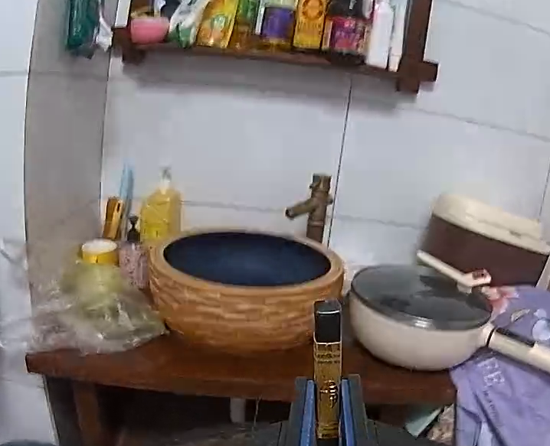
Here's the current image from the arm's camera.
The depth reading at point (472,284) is 85 cm.
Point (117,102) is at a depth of 110 cm.
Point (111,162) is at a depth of 113 cm.
